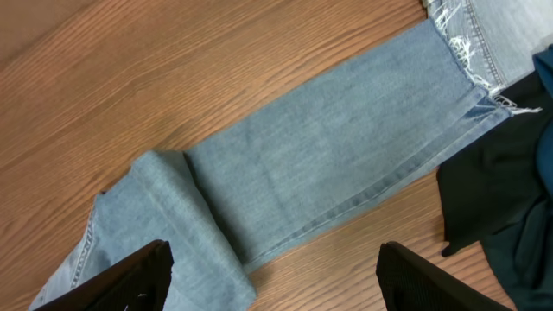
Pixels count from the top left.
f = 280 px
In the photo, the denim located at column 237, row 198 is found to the left of the gripper.
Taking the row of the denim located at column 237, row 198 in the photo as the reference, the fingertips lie below it.
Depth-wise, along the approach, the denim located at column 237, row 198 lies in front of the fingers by 26.6 centimeters.
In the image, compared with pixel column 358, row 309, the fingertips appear higher.
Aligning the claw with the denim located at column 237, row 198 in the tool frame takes 5.4 centimeters left and 15.2 centimeters down.
